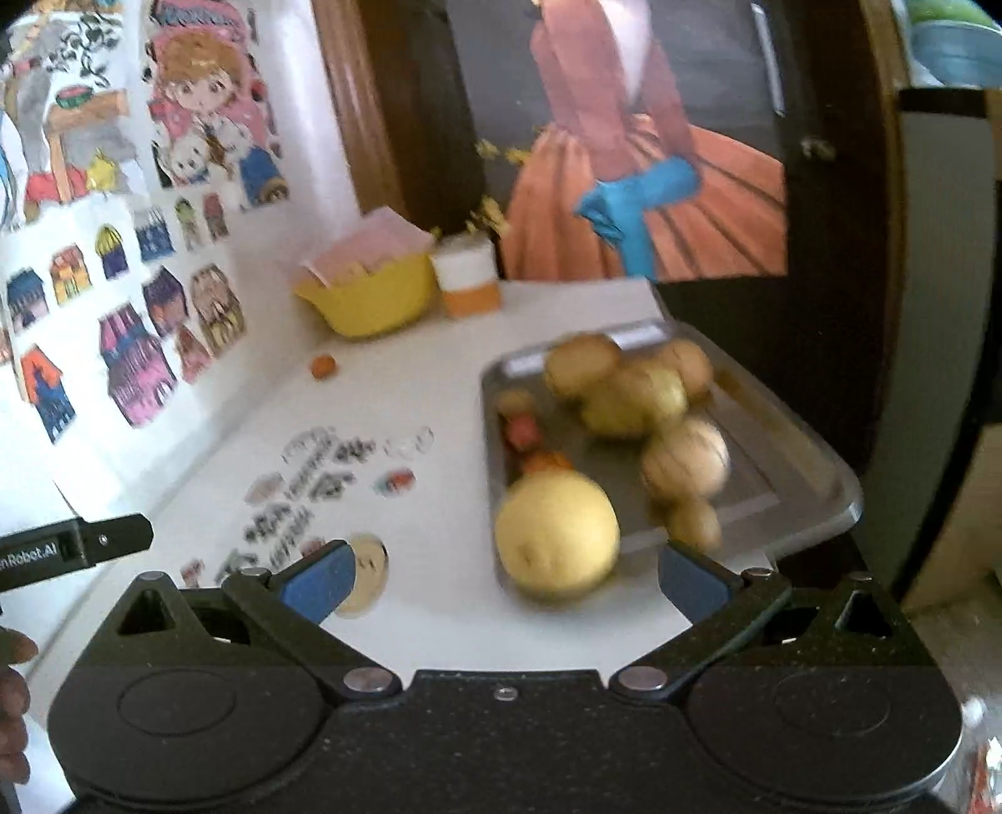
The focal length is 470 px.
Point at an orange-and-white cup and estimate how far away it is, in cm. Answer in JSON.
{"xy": [464, 261], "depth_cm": 55.6}
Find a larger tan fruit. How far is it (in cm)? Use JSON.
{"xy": [555, 526], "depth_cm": 19.2}
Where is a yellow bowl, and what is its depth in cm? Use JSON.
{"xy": [384, 300], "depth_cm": 57.0}
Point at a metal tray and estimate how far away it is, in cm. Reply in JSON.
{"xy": [791, 493], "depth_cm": 22.8}
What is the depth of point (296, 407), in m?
0.48
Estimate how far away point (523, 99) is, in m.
0.71
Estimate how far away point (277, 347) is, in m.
0.56
